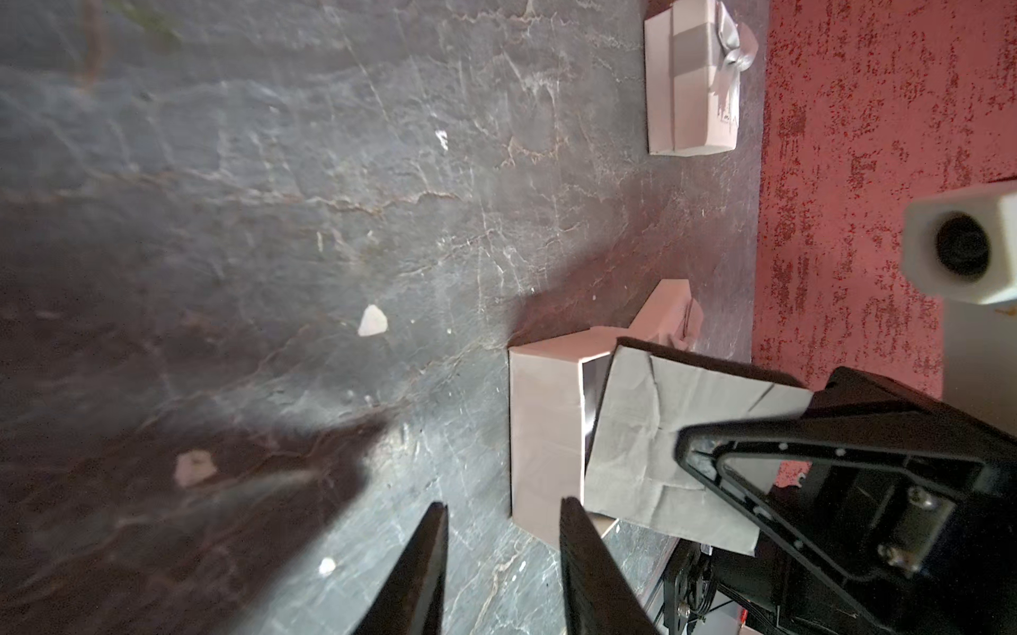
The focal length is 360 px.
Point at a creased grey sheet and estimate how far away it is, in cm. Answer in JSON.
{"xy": [660, 440], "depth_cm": 13.9}
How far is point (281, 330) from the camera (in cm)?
8.6
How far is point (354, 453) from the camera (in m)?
0.102
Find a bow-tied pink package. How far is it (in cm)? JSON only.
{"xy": [687, 110], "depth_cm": 21.0}
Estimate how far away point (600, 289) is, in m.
0.200
